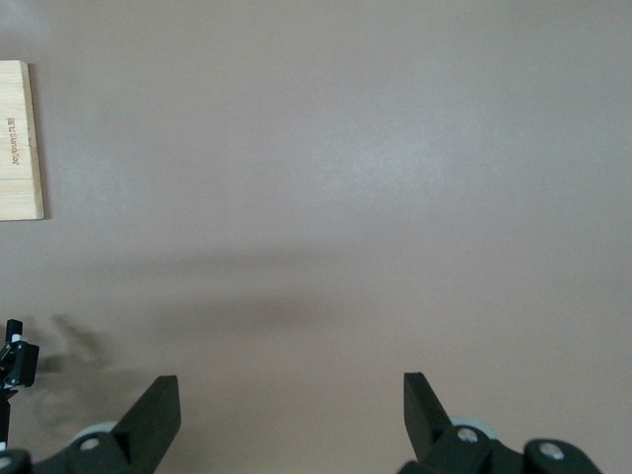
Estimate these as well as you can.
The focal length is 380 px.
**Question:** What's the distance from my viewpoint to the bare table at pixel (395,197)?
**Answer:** Its depth is about 590 millimeters.

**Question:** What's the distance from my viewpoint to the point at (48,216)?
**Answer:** Its depth is about 604 millimeters.

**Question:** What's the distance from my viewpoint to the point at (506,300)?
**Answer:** Its depth is about 604 millimeters.

